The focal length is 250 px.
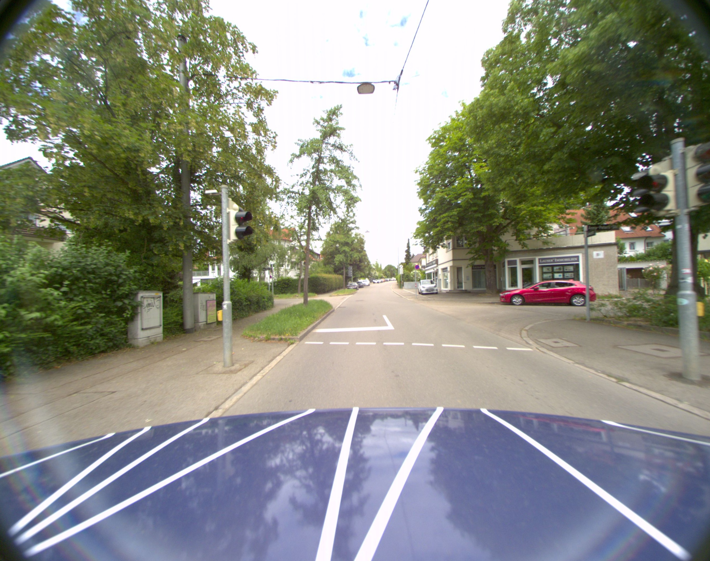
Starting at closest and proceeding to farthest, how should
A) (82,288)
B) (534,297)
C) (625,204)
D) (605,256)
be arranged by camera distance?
(82,288)
(625,204)
(534,297)
(605,256)

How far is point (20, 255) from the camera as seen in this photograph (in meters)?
5.04

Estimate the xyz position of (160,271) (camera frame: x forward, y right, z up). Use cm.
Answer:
(788, -619, 37)

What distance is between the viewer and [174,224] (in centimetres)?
670

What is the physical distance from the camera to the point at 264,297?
52.7ft

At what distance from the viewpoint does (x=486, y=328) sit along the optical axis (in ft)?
30.1

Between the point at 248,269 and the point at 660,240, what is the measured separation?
68.6ft

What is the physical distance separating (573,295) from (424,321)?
29.5ft

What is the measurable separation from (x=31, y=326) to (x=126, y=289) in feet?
7.01

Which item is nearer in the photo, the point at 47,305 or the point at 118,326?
the point at 47,305

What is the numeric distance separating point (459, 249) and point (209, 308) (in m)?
22.5

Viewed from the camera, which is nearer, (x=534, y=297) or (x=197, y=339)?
(x=197, y=339)

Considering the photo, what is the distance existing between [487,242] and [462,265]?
5649mm

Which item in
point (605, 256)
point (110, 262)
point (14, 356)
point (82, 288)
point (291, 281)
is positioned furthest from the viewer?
point (291, 281)

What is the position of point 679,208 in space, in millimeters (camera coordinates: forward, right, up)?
(3563, 4617, 1070)

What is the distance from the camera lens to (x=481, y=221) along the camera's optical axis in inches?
665

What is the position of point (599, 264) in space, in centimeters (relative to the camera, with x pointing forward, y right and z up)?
(1653, 1613, 126)

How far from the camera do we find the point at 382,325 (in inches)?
404

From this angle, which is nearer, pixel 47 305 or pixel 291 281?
pixel 47 305

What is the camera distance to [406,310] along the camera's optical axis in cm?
1548

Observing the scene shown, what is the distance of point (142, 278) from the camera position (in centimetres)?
753

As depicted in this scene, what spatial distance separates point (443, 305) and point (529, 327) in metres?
9.36

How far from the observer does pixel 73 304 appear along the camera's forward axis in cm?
532
